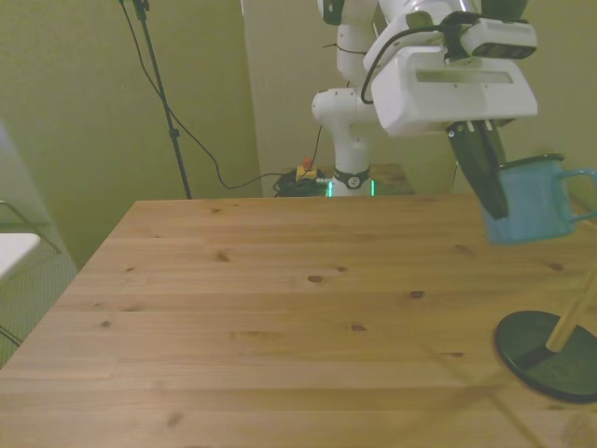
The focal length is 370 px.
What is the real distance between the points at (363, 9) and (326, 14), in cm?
8.0
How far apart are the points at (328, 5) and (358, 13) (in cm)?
6.7
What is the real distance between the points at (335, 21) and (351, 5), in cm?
4.8
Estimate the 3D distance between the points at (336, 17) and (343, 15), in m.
0.016
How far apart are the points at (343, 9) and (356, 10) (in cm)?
2.8
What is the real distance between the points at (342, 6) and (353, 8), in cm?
2.3
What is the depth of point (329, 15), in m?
0.798
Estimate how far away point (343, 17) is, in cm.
80.1
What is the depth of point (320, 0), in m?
0.792
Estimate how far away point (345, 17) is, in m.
0.802
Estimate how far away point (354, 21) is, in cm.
81.7
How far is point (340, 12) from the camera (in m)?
0.789
